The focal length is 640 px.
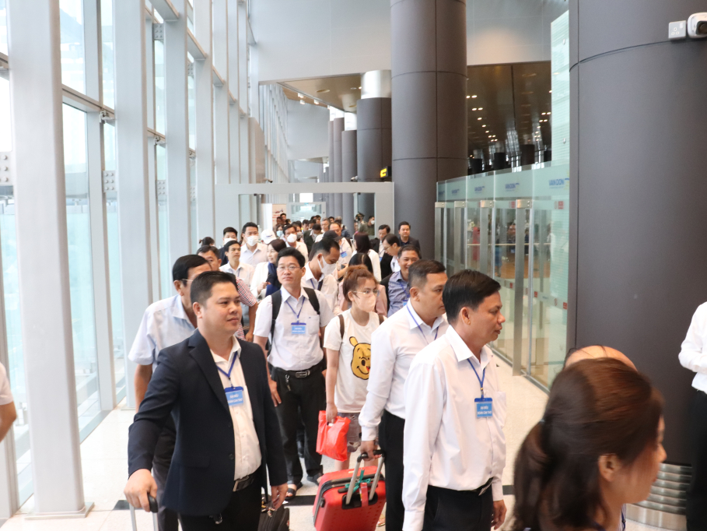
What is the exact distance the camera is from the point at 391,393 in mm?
3449

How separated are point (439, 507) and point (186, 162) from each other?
8.23 metres

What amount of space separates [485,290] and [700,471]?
2337 mm

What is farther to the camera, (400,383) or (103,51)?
(103,51)

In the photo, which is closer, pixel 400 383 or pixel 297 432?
pixel 400 383

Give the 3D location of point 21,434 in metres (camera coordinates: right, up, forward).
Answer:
(-2.74, -1.40, 5.27)

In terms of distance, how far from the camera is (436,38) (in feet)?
48.3

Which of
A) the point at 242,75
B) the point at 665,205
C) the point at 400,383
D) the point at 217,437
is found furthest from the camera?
the point at 242,75

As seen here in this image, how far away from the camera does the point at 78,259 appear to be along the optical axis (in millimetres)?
6523

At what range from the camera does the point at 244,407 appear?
2722mm

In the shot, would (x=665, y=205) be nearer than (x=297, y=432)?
Yes

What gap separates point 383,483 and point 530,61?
20.0 meters

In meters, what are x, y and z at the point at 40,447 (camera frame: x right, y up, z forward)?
(-2.20, -1.28, 4.49)

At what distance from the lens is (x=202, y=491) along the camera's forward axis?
2.57 meters

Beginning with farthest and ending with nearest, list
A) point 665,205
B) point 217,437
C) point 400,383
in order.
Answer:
point 665,205
point 400,383
point 217,437

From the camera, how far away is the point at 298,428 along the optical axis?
544 cm

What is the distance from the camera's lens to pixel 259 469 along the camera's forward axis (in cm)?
279

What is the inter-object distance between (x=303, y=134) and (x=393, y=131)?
36.1 m

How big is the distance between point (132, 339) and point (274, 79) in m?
17.8

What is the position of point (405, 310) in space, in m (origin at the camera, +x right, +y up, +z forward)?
(0.28, -0.24, 3.45)

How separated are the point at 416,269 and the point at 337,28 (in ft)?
68.0

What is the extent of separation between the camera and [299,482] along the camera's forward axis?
502cm

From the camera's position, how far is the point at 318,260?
6.71m
